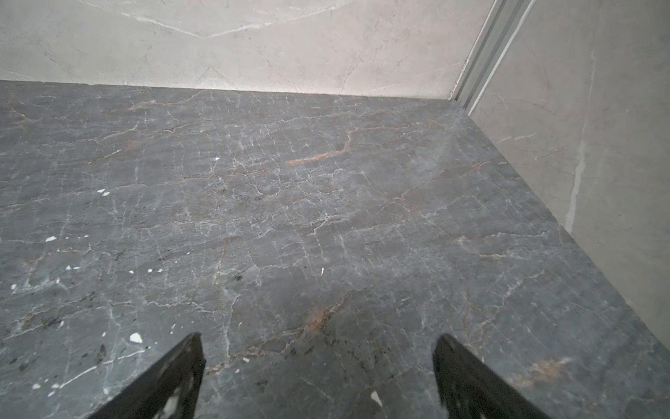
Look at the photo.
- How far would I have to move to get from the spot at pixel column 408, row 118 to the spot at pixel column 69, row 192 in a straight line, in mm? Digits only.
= 417
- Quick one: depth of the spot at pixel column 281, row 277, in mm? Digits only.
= 190
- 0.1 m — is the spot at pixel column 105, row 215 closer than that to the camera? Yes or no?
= No
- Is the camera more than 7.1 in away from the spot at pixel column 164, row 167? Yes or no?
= Yes
